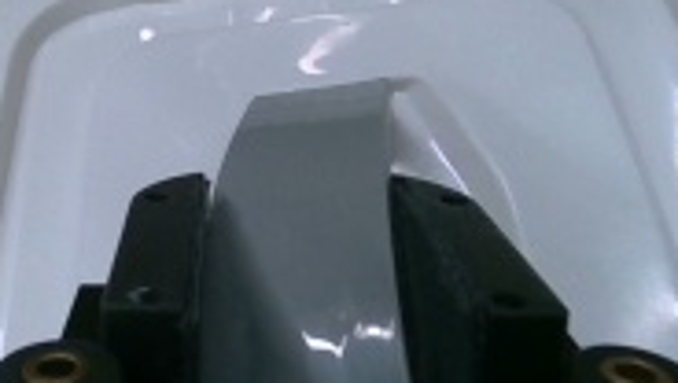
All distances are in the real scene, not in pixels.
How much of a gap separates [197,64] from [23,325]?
65mm

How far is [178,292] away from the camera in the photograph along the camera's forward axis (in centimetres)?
7.1

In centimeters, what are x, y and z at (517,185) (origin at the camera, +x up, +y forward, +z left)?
(0.1, 15.3, -3.2)

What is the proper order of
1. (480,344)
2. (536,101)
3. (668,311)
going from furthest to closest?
(536,101) → (668,311) → (480,344)

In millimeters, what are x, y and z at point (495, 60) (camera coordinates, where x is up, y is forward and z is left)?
(27, 172, -32)

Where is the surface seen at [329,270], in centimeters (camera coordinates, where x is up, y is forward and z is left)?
(-0.8, 8.4, 0.1)

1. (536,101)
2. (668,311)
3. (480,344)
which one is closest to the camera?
(480,344)

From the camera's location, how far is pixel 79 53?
0.175 meters

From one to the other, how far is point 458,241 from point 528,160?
0.078 meters

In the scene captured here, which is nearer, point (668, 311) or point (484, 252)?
point (484, 252)

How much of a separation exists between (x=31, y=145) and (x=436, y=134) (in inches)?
3.32

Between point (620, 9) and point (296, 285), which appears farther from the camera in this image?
point (620, 9)

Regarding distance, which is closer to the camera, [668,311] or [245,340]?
[245,340]

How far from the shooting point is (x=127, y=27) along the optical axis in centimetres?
17.9

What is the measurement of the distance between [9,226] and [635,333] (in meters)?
0.117

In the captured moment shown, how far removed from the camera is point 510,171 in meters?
0.155

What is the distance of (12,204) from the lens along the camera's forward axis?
157 mm

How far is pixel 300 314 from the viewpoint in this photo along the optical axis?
0.080m

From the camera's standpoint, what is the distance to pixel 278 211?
0.089 meters

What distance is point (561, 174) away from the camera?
0.158 metres

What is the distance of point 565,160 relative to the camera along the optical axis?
0.160 metres

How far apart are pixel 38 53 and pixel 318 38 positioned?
0.064 m
